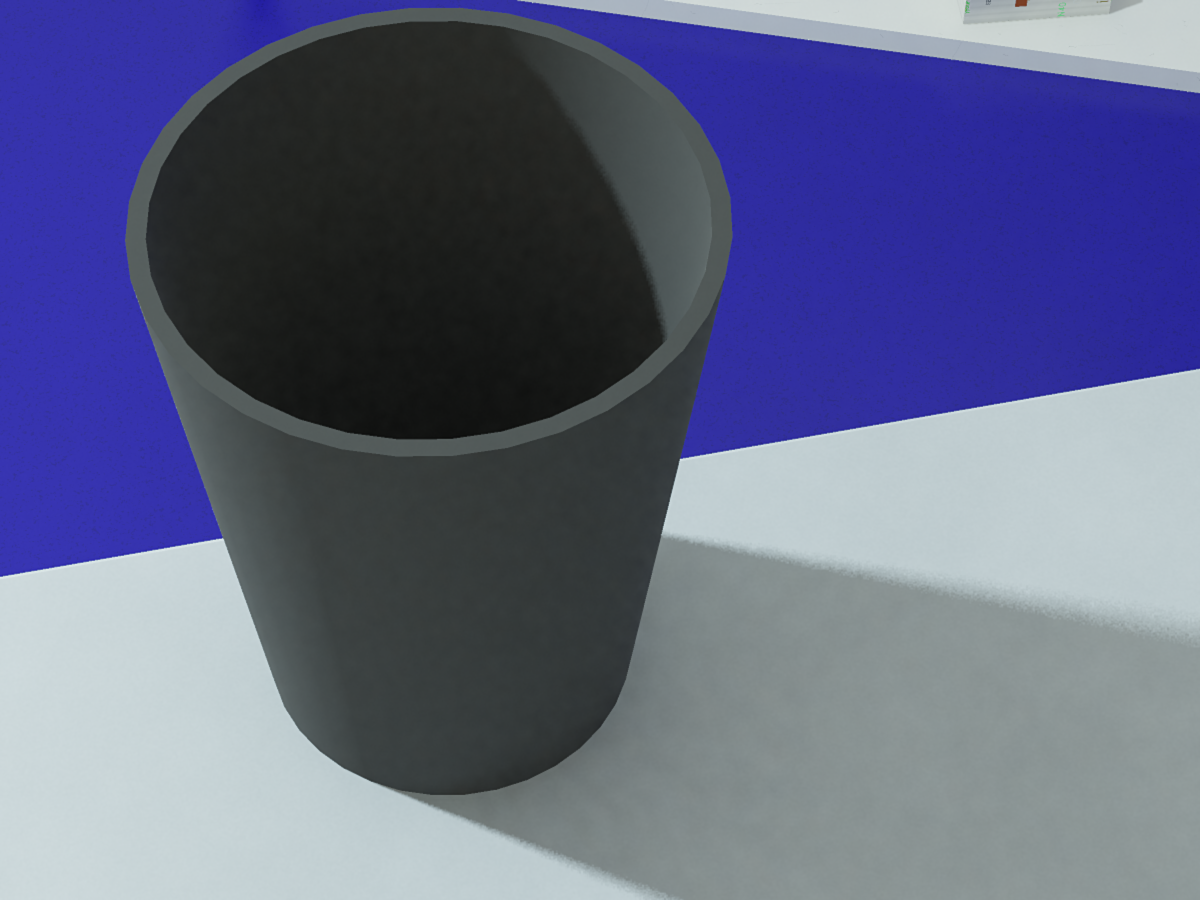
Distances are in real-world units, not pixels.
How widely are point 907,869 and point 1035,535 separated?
0.07 metres

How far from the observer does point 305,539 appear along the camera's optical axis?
0.48 meters

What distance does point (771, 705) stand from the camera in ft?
1.82

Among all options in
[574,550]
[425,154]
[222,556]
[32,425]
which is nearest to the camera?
[574,550]

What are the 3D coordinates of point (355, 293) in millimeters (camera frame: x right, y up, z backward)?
(-41, 26, -538)

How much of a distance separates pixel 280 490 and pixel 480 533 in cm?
3.0

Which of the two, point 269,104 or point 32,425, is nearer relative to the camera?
point 269,104

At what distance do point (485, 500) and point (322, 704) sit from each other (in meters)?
0.08

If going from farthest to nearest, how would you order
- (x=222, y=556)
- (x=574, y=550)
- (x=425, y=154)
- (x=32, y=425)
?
(x=32, y=425), (x=222, y=556), (x=425, y=154), (x=574, y=550)

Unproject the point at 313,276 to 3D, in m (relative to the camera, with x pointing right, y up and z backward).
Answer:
(-0.047, 0.028, -0.530)

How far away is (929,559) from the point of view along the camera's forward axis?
0.57 metres

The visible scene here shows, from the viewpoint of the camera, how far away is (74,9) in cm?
172.1

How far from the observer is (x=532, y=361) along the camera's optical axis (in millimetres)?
549

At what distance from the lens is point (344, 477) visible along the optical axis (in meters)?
0.46

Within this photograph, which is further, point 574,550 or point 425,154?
point 425,154

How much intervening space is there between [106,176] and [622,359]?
3.774 feet

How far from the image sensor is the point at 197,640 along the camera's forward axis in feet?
1.84

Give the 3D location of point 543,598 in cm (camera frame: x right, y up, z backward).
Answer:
(-0.9, -2.3, -49.2)

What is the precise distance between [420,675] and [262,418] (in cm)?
6.8

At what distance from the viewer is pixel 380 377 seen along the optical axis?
1.812 feet

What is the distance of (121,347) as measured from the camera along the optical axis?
1.57 m

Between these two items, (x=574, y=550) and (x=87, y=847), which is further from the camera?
(x=87, y=847)

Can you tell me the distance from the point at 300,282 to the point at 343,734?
0.07 meters
